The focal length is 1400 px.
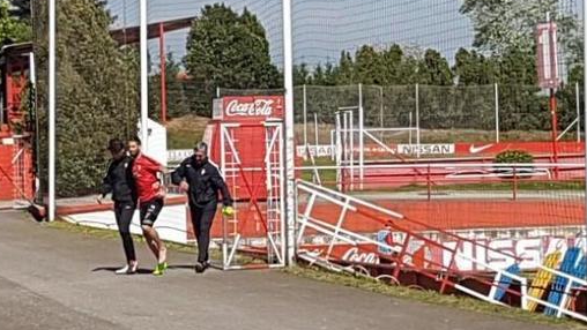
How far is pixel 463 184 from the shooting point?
2885 cm

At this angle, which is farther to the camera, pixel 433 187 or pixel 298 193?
pixel 433 187

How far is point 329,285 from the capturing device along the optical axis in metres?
16.8

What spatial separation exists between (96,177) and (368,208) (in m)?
11.5

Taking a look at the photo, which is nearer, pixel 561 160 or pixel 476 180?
pixel 561 160

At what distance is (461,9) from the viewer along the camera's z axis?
16.0m

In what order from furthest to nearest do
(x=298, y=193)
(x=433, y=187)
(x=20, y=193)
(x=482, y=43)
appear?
(x=20, y=193)
(x=433, y=187)
(x=298, y=193)
(x=482, y=43)

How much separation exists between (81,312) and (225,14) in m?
9.91

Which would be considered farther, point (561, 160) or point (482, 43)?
point (561, 160)

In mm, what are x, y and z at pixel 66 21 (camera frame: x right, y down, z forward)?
(-4984, -3157, 30869)

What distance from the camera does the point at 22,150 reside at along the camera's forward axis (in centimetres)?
3465

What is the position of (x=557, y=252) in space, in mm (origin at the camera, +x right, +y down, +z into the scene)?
(3411, 1126, 17953)

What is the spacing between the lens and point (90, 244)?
931 inches

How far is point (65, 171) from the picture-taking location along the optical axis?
3027 centimetres

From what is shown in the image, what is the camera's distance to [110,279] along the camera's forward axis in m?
17.6

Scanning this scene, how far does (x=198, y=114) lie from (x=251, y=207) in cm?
715

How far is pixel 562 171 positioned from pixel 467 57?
351cm

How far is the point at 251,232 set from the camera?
21.1 metres

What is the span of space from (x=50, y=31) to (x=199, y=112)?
5.05m

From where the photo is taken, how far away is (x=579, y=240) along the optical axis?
18354mm

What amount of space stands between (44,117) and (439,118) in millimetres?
9660

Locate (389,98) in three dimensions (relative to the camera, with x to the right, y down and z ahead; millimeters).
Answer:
(1737, -1196, 25138)

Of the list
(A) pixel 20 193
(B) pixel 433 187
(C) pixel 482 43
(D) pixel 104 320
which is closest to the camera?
(D) pixel 104 320
